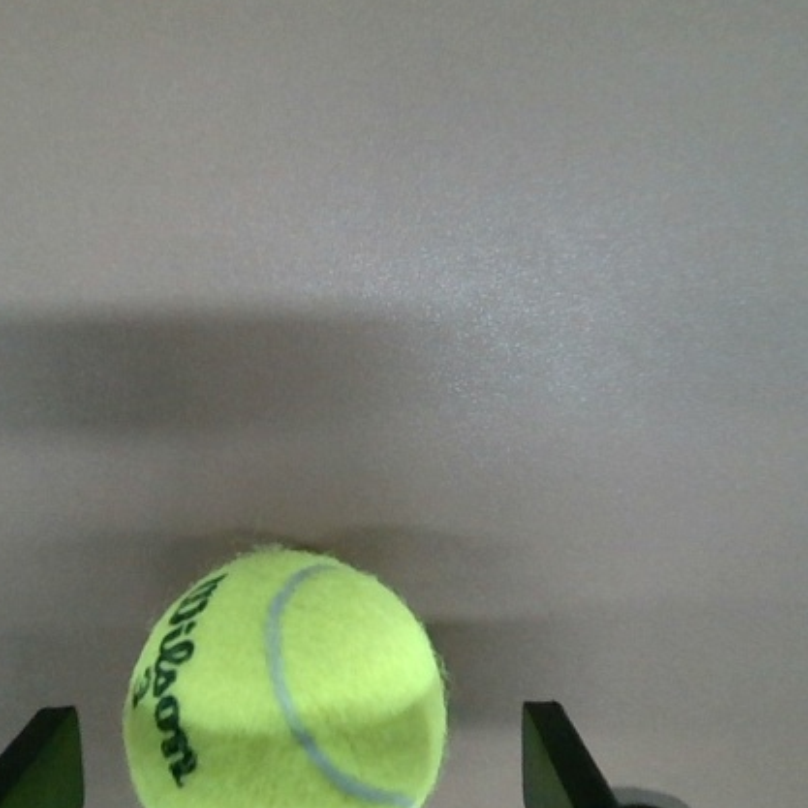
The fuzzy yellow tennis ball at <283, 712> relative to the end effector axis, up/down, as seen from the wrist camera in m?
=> 0.014 m up
